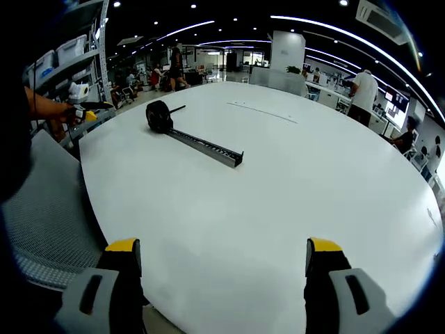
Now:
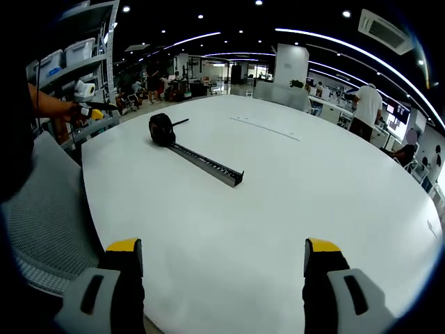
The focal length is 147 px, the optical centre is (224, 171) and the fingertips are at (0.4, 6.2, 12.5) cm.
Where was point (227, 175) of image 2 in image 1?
[227, 156]
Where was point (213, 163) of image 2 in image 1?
[212, 145]
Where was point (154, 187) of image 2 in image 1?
[154, 172]
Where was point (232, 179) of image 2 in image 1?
[232, 160]
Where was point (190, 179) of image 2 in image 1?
[190, 162]
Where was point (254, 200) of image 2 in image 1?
[254, 180]
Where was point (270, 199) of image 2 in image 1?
[271, 179]
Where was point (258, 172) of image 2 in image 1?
[257, 154]
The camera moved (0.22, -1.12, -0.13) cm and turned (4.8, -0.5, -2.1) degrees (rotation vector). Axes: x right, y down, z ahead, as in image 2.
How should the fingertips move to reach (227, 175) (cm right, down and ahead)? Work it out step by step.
Same point in image 1: (227, 156)
Lens distortion: small
With the camera's turn undone = (227, 156) rotated by (-4.8, 0.5, 2.1) degrees = (229, 169)
Disparity in y = 169 - 175 = -6 px, too small to triangulate
Depth ~ 27.1 cm
Right of the camera ~ 0.7 cm
Down from the camera ~ 0.8 cm
From the fingertips = (right, down, depth) - fingertips = (0.7, 0.8, 27.1) - (0.4, 6.2, 12.5) = (0.3, -5.4, 14.6) cm
Would closing now pinch that exact spot? no
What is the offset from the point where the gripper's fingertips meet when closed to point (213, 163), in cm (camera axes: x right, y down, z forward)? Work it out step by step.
Same point in image 1: (212, 145)
Lens distortion: small
With the camera's turn undone = (212, 145) rotated by (-4.8, 0.5, 2.1) degrees = (214, 157)
Disparity in y = 157 - 163 = -6 px, too small to triangulate
Depth ~ 30.5 cm
Right of the camera ~ -2.1 cm
Down from the camera ~ -1.7 cm
From the fingertips = (right, down, depth) - fingertips = (-2.1, -1.7, 30.5) - (0.4, 6.2, 12.5) = (-2.5, -7.9, 18.0) cm
Would closing now pinch that exact spot? no
